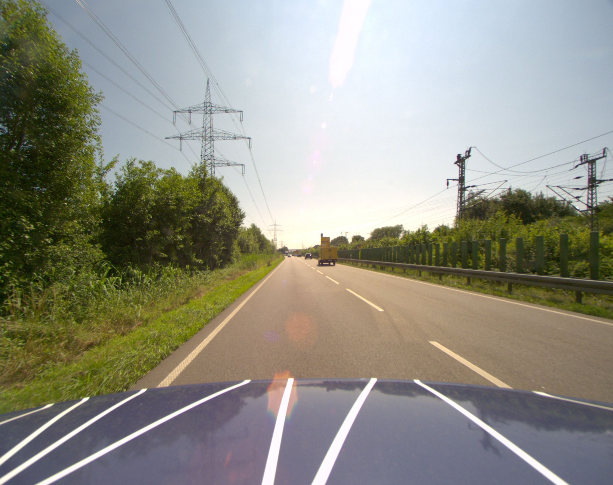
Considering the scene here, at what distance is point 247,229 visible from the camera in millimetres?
37749

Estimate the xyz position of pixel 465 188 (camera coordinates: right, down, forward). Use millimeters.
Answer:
(15454, -5233, 25466)

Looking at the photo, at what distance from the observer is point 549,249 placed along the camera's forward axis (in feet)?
36.5

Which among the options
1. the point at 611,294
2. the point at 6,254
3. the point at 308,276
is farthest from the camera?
the point at 308,276

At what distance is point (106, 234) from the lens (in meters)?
9.37

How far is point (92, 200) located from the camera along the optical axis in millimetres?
7491

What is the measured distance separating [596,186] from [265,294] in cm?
3450

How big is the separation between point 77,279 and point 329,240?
199ft

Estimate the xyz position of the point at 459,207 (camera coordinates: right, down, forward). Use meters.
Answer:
(15.15, -3.39, 25.81)

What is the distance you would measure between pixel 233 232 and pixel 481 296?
22287 millimetres

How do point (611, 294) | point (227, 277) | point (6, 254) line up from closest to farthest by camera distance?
point (6, 254) < point (611, 294) < point (227, 277)

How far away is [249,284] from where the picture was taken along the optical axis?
12806mm

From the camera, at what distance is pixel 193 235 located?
15261 millimetres

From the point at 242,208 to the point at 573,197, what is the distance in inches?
1289

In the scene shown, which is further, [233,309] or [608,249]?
[608,249]

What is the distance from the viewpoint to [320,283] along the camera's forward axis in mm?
13556

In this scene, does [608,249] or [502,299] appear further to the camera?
[608,249]

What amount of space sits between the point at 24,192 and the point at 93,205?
12.1ft

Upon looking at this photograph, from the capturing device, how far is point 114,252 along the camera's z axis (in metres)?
9.84

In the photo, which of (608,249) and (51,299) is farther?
(608,249)

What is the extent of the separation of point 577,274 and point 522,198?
4749cm

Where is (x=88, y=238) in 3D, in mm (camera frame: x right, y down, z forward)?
(-8215, -136, 8709)

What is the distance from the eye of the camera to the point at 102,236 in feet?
31.2
